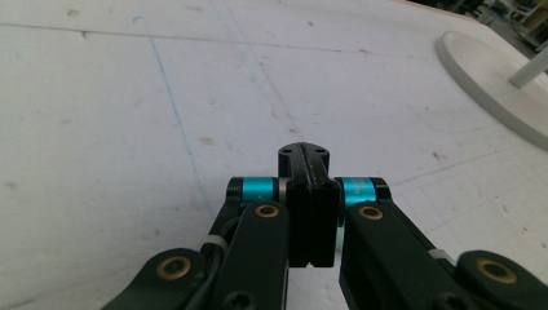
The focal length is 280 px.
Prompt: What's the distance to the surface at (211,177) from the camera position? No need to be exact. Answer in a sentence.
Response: Looking through the camera, the surface at (211,177) is about 5 in away.

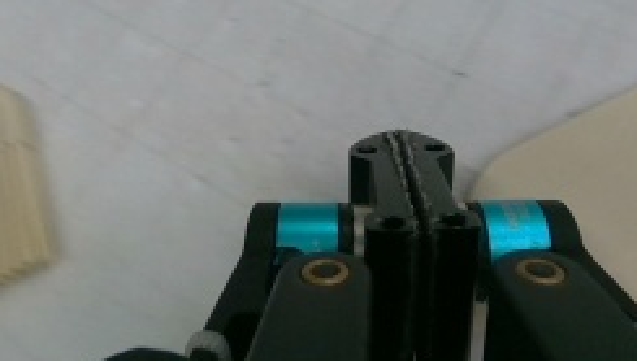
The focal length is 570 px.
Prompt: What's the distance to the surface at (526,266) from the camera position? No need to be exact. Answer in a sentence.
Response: Looking through the camera, the surface at (526,266) is about 3 in away.

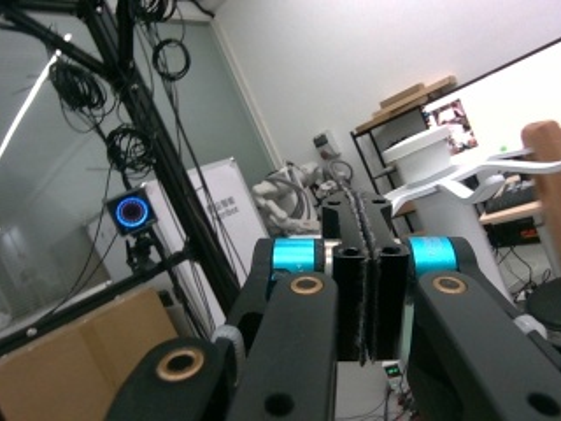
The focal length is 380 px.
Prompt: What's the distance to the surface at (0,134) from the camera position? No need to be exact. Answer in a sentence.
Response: Looking through the camera, the surface at (0,134) is about 101 in away.

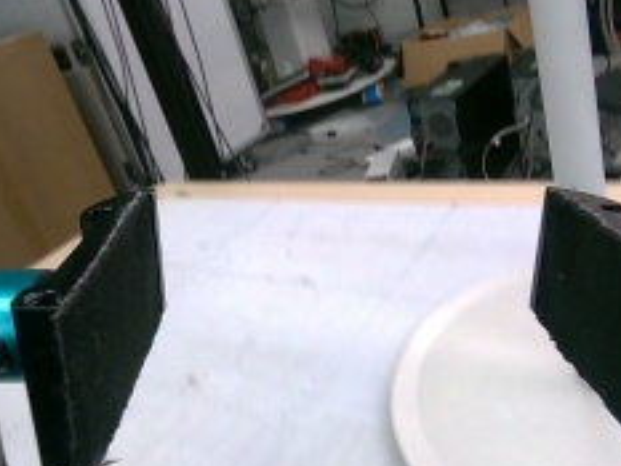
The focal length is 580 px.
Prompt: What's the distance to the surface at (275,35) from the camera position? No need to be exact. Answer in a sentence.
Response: Looking through the camera, the surface at (275,35) is about 123 in away.

